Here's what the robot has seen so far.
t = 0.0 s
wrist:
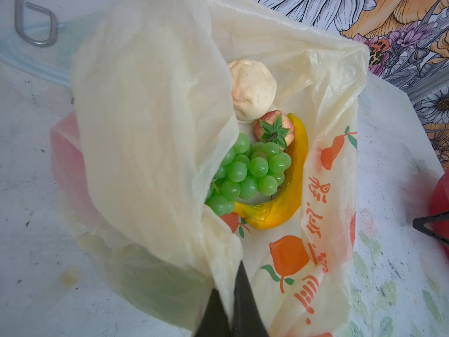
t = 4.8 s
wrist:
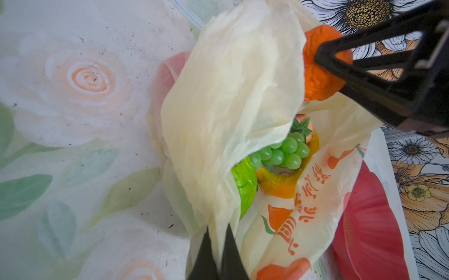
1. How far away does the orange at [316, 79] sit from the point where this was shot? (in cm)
Approximately 15.1 centimeters.
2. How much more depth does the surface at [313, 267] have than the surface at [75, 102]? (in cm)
Approximately 10.4 centimeters.
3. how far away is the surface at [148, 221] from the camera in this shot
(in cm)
Approximately 14.2 centimeters.
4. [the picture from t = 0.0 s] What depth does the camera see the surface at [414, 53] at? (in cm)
Approximately 52.9 centimeters.
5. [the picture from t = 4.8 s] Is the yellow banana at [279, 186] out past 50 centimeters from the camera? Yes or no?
No.
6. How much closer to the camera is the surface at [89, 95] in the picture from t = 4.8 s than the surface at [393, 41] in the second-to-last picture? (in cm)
35.4 centimeters.
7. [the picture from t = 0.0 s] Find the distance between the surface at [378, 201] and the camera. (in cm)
Approximately 34.1 centimeters.
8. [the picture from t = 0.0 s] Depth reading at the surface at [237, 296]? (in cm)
Approximately 7.0 centimeters.
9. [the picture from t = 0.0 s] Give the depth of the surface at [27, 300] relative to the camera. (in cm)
Approximately 13.5 centimeters.
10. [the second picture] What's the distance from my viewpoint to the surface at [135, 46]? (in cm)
Approximately 17.8 centimeters.
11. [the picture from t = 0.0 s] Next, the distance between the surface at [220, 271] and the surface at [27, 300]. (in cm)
Approximately 15.1 centimeters.
